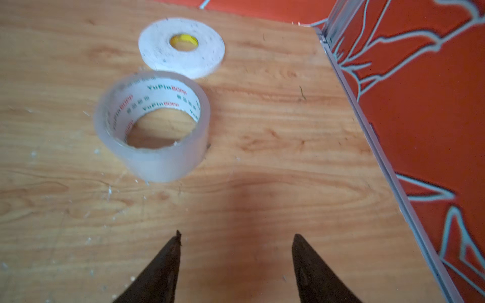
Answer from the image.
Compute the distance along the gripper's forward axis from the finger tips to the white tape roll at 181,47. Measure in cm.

23.6

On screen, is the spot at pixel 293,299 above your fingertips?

no

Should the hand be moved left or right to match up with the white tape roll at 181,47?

left

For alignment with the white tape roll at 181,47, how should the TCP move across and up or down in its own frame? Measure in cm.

8.9 to the left, then 10.0 up

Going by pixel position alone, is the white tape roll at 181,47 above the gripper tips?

yes

